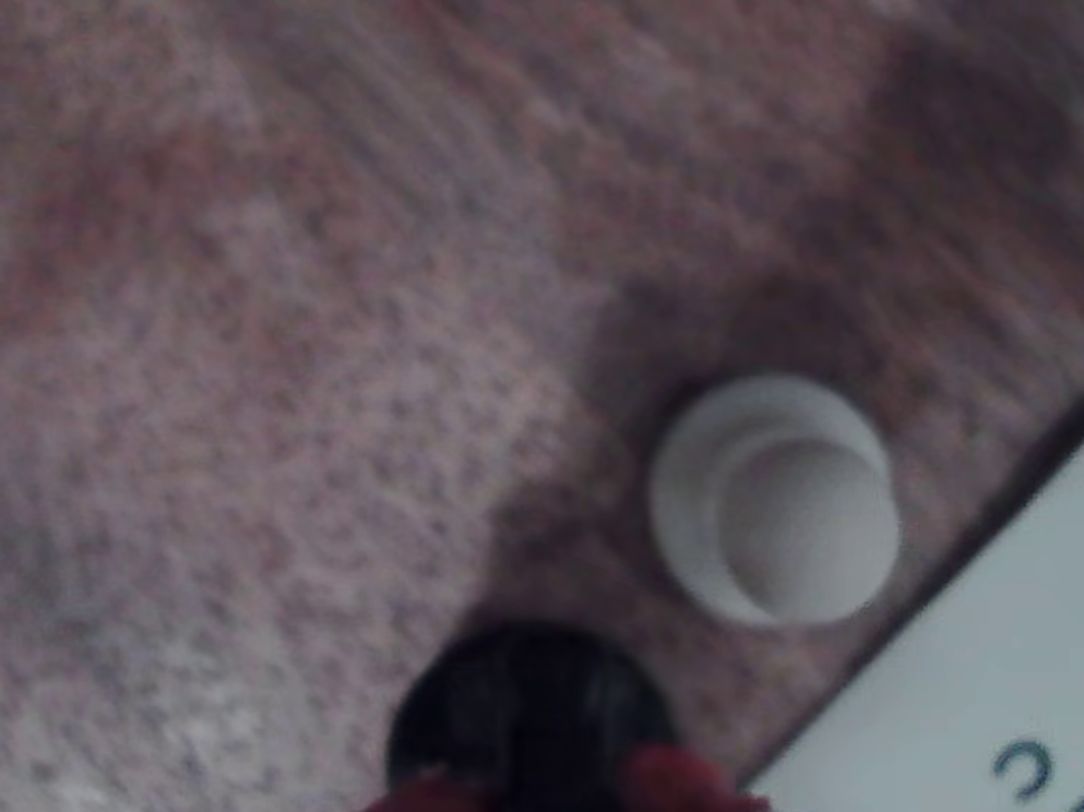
Any idea how wide the white pawn at column 772, row 508 is? Roughly is fine. Tell me briefly.

The white pawn at column 772, row 508 measures 2 cm across.

